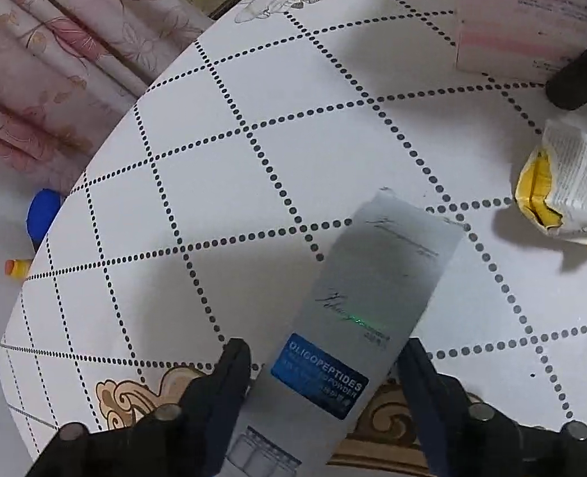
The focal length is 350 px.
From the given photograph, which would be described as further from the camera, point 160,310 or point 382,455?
point 160,310

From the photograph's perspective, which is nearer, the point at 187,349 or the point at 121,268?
the point at 187,349

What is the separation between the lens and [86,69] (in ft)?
2.003

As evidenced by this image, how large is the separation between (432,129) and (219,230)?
107 millimetres

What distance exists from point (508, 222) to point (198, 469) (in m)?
0.134

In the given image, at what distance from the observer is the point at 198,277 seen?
16.1 centimetres

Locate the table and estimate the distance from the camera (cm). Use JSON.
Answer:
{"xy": [264, 154], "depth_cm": 16.2}

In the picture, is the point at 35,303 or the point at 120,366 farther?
the point at 35,303

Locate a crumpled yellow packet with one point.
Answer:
(573, 188)

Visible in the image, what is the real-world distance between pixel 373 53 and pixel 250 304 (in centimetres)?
13.7

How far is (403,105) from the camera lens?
0.143m

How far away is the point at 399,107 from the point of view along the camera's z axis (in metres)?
0.144

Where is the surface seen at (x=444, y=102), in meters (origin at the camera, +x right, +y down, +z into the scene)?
(0.067, -0.063, 0.137)

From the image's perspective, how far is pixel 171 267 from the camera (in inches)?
6.61

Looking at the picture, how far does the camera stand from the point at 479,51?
0.399 feet

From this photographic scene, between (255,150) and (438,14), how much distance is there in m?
0.127

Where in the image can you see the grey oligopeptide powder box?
[348,357]

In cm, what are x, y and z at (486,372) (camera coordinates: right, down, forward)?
(7.3, 5.1, 10.9)

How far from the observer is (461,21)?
0.362 feet

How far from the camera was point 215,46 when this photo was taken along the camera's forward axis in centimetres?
19.6
